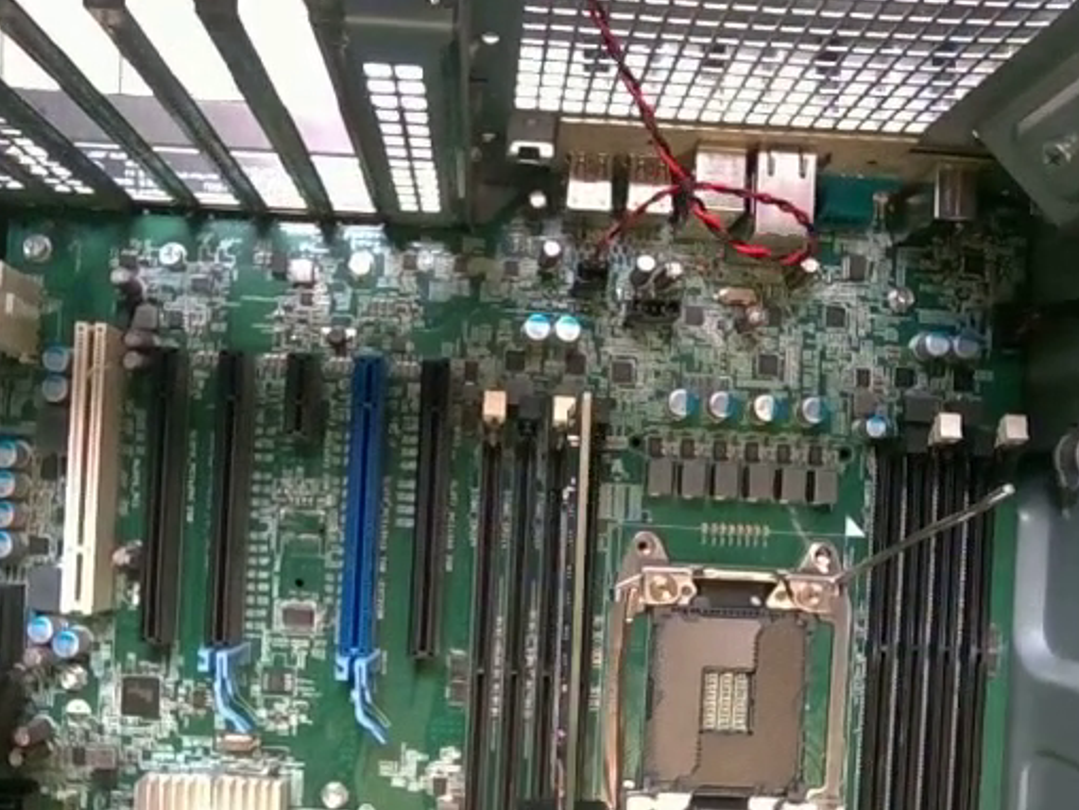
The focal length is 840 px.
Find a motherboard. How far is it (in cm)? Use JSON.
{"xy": [402, 536], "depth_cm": 26.1}
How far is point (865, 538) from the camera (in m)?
0.265
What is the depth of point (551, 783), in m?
0.259
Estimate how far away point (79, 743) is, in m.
0.259
